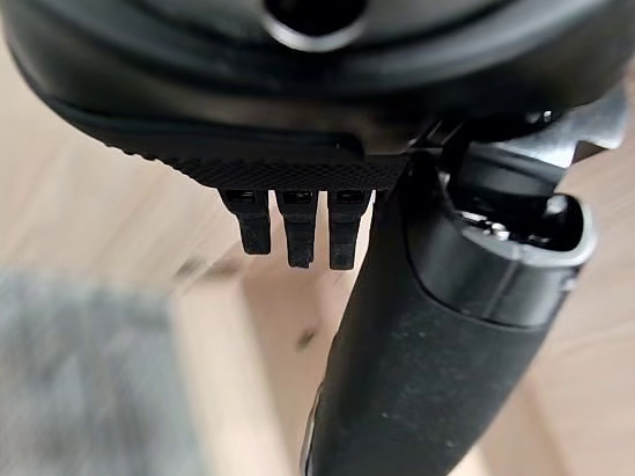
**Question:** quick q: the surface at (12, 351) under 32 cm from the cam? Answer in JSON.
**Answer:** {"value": false}

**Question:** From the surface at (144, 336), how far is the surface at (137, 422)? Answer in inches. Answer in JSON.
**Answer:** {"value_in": 5}

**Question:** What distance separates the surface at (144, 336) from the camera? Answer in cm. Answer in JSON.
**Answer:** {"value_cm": 63}

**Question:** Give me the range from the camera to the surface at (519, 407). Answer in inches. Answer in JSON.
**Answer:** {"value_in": 21}

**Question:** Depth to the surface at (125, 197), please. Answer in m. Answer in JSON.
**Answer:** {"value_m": 0.42}

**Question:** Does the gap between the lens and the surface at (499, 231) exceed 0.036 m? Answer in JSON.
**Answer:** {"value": true}

